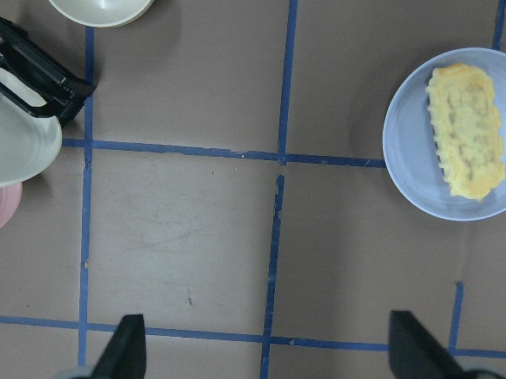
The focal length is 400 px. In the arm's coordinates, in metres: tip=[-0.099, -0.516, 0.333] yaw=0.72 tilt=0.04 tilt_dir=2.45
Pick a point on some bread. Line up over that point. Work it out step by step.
Bread: pixel (464, 143)
Spot straight below the gripper: (246, 204)
Error right in the picture ≈ 0.239 m
Error up in the picture ≈ 0.070 m
Picture right, in the arm's axes = (cos(yaw), sin(yaw)) = (cos(0.72), sin(0.72)) = (0.752, 0.659)
Picture up, in the arm's axes = (-sin(yaw), cos(yaw)) = (-0.659, 0.752)
Move = error right * picture right + error up * picture up = 0.239 * (0.752, 0.659) + 0.070 * (-0.659, 0.752) = (0.134, 0.210) m
Goal = tip + move = (-0.099, -0.516) + (0.134, 0.210) = (0.035, -0.306) m
Length of the move = sqrt(0.134^2 + 0.210^2) = 0.249 m
Lined up to begin with (within 0.02 m)? 0.249 >= 0.02, so no
